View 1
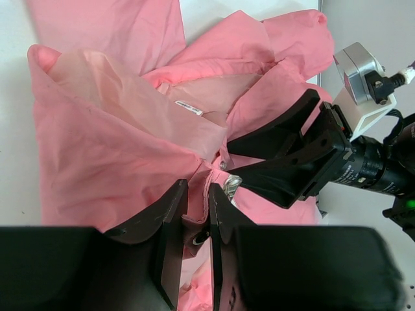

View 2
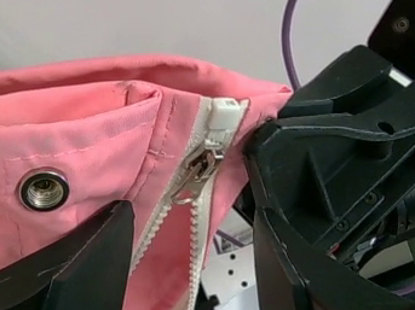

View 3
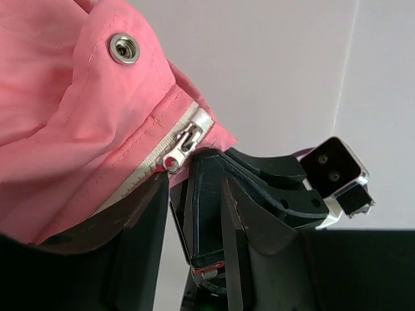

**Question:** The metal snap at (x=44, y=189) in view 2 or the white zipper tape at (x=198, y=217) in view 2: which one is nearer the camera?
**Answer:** the metal snap

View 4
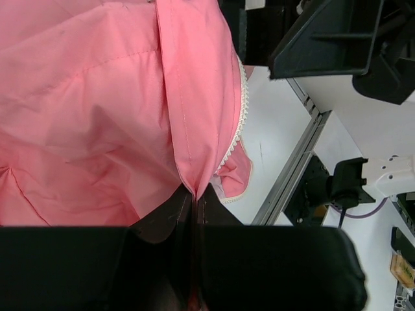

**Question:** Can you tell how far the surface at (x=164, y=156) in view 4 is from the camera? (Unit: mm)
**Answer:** 152 mm

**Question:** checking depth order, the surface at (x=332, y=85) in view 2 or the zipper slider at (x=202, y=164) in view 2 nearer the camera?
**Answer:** the zipper slider at (x=202, y=164) in view 2

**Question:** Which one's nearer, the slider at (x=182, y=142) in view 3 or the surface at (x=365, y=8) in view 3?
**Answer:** the slider at (x=182, y=142) in view 3

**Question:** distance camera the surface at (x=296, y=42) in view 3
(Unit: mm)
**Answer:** 659 mm

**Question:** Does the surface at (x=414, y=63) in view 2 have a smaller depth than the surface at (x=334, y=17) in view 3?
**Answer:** yes

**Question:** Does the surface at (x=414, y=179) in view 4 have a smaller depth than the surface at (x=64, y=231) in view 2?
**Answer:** no

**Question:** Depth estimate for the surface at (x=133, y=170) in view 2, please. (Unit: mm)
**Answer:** 141 mm

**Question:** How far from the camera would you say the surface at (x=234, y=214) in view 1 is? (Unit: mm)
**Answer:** 94 mm

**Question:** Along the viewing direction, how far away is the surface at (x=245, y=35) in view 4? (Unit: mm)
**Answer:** 248 mm

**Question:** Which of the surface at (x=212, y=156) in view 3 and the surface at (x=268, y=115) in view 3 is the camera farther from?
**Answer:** the surface at (x=268, y=115) in view 3

